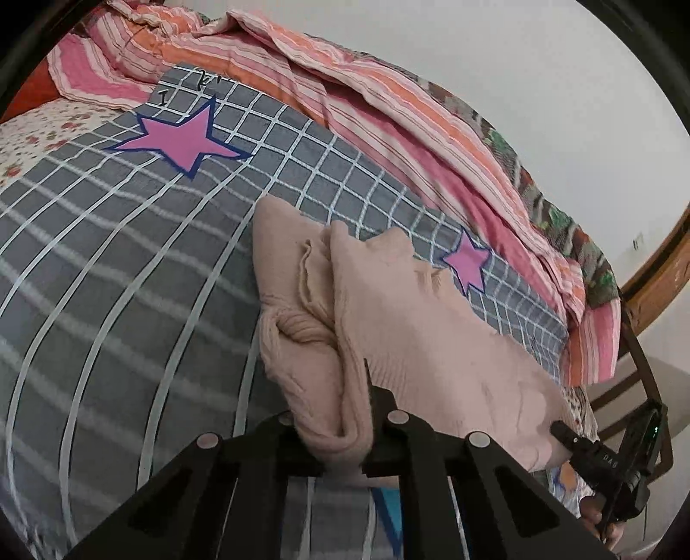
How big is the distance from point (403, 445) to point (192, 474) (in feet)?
0.203

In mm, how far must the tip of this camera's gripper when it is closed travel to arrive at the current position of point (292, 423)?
52

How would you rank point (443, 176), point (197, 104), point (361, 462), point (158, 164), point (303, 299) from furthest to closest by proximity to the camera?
point (443, 176), point (197, 104), point (158, 164), point (303, 299), point (361, 462)

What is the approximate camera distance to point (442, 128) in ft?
1.131

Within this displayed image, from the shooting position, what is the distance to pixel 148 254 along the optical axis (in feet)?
0.451

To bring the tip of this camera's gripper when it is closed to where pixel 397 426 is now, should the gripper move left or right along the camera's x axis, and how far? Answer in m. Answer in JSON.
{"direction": "right", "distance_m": 0.018}

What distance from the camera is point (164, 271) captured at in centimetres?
13.9

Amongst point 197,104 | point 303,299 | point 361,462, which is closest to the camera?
point 361,462

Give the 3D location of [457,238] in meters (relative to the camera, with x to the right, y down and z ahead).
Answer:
(0.191, -0.101, 0.399)

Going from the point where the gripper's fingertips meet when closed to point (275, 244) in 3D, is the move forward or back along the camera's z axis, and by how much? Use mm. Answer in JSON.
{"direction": "forward", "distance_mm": 30}

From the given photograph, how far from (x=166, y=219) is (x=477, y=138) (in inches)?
20.58

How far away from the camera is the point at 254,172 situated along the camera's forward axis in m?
0.284

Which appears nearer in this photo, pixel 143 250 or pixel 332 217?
pixel 143 250

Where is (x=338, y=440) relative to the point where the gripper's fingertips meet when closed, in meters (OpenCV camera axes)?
(-0.001, 0.007, -0.059)

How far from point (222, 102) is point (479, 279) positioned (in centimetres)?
49.7

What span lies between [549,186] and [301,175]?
68.1cm

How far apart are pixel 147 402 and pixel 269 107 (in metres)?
0.362

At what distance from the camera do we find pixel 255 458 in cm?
6.3

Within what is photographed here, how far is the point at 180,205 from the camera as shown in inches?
7.05

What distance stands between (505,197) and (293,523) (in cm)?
53.9

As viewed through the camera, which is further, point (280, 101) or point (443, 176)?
point (443, 176)

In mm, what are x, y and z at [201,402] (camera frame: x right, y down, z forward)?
(-70, 51, 112)

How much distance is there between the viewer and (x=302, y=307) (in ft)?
0.423

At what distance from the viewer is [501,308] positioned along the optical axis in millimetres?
438

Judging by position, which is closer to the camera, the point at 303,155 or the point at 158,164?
the point at 158,164

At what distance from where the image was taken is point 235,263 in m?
0.182

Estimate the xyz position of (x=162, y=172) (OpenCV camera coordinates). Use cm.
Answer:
(-17.0, -12.1, 18.8)
